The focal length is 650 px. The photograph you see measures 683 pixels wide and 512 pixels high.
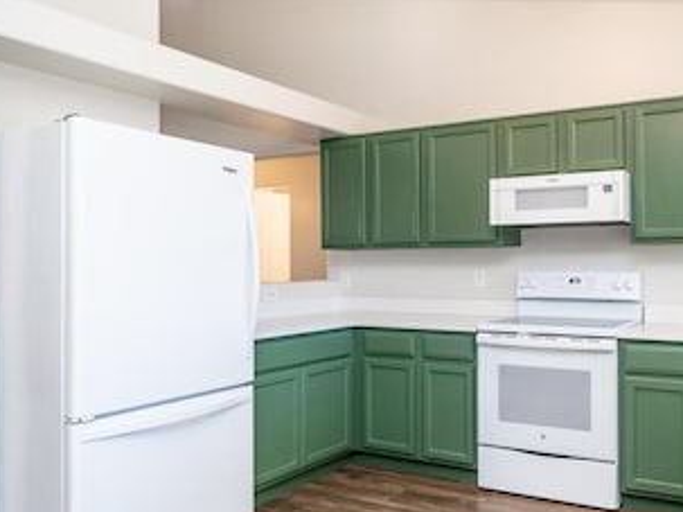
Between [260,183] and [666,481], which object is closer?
[666,481]

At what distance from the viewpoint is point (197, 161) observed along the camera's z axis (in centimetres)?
278

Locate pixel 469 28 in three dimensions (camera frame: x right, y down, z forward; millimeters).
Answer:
(822, -1442, 4043)

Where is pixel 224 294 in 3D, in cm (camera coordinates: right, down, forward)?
(-46, 16, 290)

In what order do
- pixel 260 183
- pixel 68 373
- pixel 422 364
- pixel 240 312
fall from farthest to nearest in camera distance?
1. pixel 260 183
2. pixel 422 364
3. pixel 240 312
4. pixel 68 373

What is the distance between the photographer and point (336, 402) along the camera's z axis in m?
3.73

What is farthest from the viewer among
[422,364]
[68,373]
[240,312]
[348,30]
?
[348,30]

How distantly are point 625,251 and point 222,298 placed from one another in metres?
2.13

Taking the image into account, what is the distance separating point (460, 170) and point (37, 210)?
2.15 meters

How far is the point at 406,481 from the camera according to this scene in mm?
3538

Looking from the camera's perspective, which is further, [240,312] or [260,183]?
[260,183]

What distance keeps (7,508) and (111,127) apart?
139 centimetres

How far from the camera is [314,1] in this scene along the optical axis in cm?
466

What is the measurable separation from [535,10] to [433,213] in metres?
1.38

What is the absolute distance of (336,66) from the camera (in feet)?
15.2

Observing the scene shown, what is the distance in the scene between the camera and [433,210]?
12.8ft

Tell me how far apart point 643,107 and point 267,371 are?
7.59 ft

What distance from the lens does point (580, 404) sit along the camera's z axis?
9.76 feet

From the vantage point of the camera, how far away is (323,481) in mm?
3622

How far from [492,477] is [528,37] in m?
2.56

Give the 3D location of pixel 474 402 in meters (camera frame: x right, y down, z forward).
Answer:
(0.71, 0.78, 3.39)

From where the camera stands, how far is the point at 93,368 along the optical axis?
2.44 meters

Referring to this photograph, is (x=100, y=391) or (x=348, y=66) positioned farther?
(x=348, y=66)
